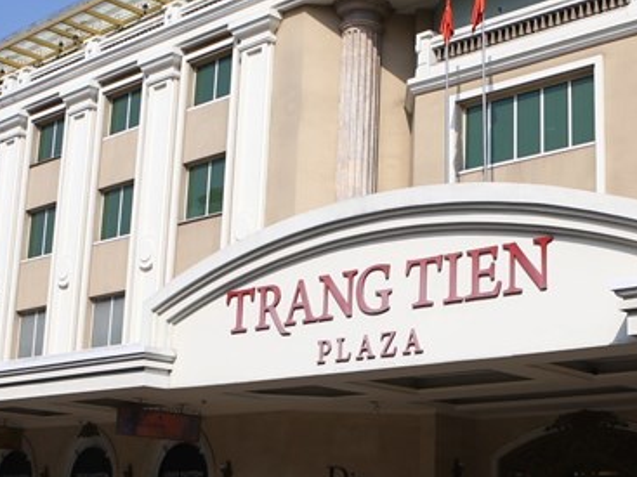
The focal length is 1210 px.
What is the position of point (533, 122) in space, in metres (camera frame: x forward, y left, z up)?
(24.30, -4.36, 2.35)

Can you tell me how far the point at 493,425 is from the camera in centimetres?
2664

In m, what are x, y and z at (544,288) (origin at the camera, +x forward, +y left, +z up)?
(18.19, -3.43, -0.77)

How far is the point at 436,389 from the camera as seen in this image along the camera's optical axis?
23356 millimetres

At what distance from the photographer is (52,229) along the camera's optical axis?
34526 millimetres

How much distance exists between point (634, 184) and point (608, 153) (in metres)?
0.91

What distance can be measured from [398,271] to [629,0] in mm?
7478

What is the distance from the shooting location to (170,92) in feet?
105

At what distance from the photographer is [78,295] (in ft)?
107

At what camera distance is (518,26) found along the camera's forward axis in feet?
81.7

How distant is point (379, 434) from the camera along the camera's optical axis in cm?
2629

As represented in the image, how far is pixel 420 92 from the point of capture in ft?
86.2

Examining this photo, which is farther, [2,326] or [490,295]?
[2,326]

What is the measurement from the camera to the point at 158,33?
32.3m

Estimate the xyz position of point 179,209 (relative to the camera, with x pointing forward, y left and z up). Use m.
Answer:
(30.83, 3.47, 0.74)

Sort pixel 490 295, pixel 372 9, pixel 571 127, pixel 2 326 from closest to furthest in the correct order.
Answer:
pixel 490 295 < pixel 571 127 < pixel 372 9 < pixel 2 326

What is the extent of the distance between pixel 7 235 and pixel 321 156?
11.7 metres

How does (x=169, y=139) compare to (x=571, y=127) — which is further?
(x=169, y=139)

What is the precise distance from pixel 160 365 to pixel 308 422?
159 inches

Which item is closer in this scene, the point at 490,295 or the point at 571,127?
the point at 490,295

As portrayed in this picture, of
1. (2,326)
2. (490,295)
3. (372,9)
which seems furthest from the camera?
(2,326)

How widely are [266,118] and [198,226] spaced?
10.7ft

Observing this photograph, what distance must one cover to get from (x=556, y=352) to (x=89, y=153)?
743 inches
